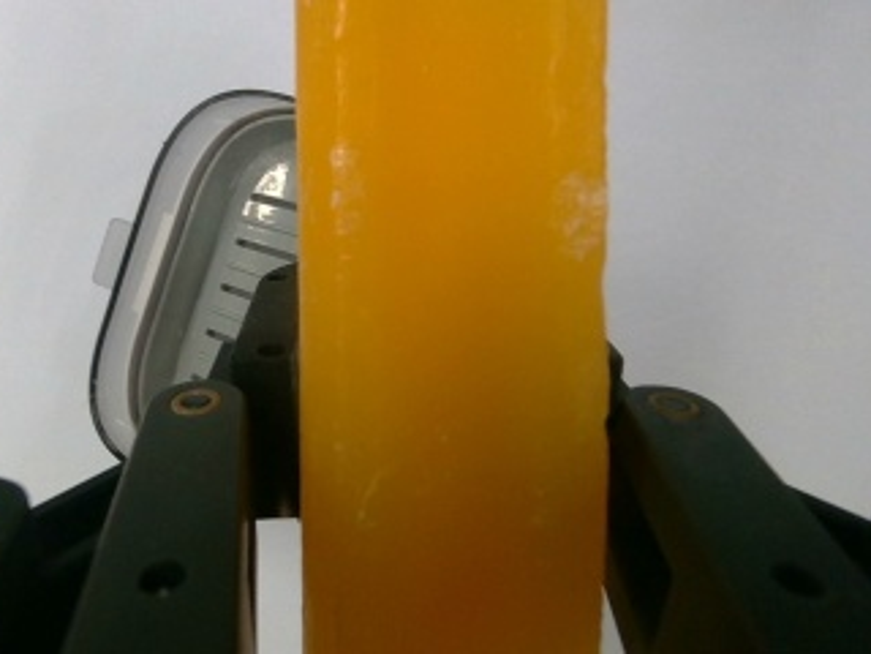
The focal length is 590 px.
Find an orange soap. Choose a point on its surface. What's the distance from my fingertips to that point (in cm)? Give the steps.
Where the fingertips would meet: at (388, 301), depth ≈ 10.8 cm
Orange soap: at (453, 88), depth ≈ 6.7 cm
Forward = object depth - fingertip depth = 6.7 - 10.8 = -4.1 cm
Right of the fingertips ≈ 0.6 cm
Down from the fingertips ≈ -2.3 cm
Total distance = √(forward² + right² + down²) = √((-4.1)² + 0.6² + (-2.3)²) = 4.7 cm
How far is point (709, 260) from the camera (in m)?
0.212
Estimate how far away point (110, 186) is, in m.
0.241
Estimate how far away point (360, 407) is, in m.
0.070
